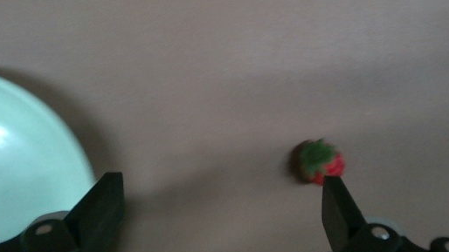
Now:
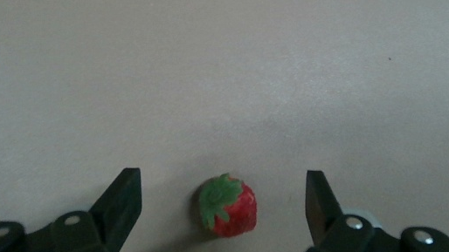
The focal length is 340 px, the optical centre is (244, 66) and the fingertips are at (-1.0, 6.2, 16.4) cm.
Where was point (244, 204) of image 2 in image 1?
[337, 164]
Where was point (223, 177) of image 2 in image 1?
[320, 141]
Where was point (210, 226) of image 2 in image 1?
[311, 177]
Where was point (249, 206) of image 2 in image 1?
[340, 166]
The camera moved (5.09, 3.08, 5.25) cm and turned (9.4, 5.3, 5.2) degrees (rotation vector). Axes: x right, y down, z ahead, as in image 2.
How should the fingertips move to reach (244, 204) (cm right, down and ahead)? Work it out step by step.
In image 1: (337, 164)
Lens distortion: small
With the camera's turn undone = (337, 164) rotated by (-9.4, -5.3, -5.2) degrees = (320, 217)
Disparity in x = 320 - 244 = 76 px
Pixels from centre = 320 - 244 = 76 px
Depth = (focal length * move right - pixels from centre * move ahead) / disparity = (340 * 5.09 - 76 * 5.25) / 76 = (1730.6 - 399) / 76 = 1331.6 / 76 = 17.5 cm
Right of the camera = (x - centre x) * depth / focal length = (244 - 244) * 17.5 / 340 = 0.0 cm
Down from the camera = (y - centre y) * depth / focal length = (204 - 66) * 17.5 / 340 = 7.1 cm
Offset = (right, down, depth) - fingertips = (0.0, 7.1, 17.5) - (-1.0, 6.2, 16.4) = (1.0, 0.9, 1.1) cm
Between the fingers? maybe
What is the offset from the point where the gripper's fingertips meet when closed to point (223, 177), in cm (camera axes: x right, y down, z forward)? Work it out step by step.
In image 1: (320, 141)
Lens distortion: small
With the camera's turn undone = (320, 141) rotated by (-9.4, -5.3, -5.2) degrees = (300, 194)
Disparity in x = 300 - 223 = 77 px
Pixels from centre = 300 - 244 = 56 px
Depth = (focal length * move right - pixels from centre * move ahead) / disparity = (340 * 5.09 - 56 * 5.25) / 77 = (1730.6 - 294) / 77 = 1436.6 / 77 = 18.7 cm
Right of the camera = (x - centre x) * depth / focal length = (223 - 244) * 18.7 / 340 = -1.2 cm
Down from the camera = (y - centre y) * depth / focal length = (177 - 66) * 18.7 / 340 = 6.1 cm
Offset = (right, down, depth) - fingertips = (-1.2, 6.1, 18.7) - (-1.0, 6.2, 16.4) = (-0.2, -0.1, 2.3) cm
Between the fingers? no
